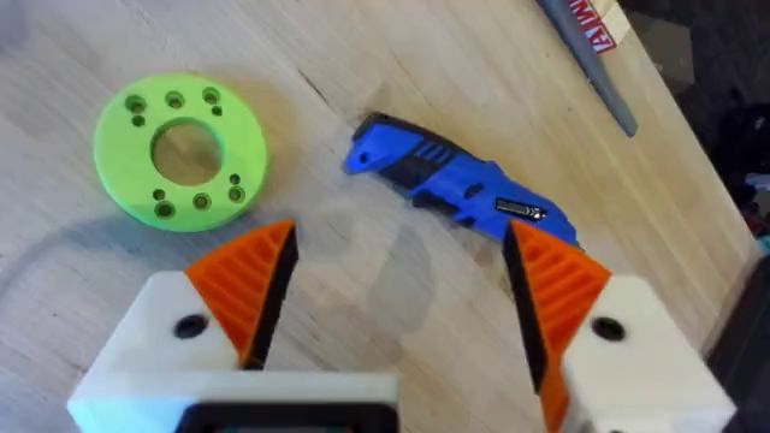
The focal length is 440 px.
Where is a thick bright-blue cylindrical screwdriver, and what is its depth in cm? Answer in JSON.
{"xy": [451, 187], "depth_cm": 29.4}
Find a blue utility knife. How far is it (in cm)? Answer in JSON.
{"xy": [519, 211], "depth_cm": 30.3}
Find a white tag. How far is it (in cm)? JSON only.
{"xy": [597, 18], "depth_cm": 40.2}
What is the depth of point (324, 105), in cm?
30.4
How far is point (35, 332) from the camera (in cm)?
22.8
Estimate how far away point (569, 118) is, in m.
0.42
